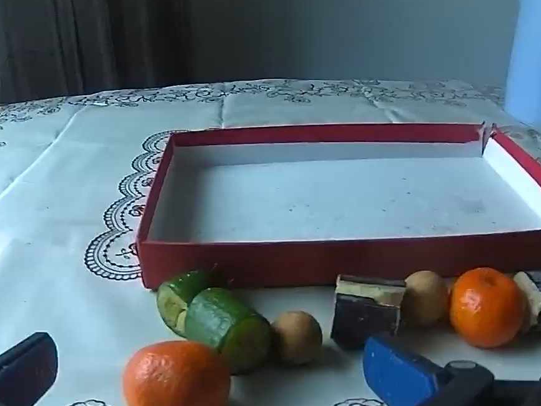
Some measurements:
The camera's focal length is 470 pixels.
The span of the pale round fruit near <295, 330> from edge to edge is 2.3 centimetres.
Out of the red-rimmed white tray and the pale round fruit near <295, 330>, closest to the camera is the pale round fruit.
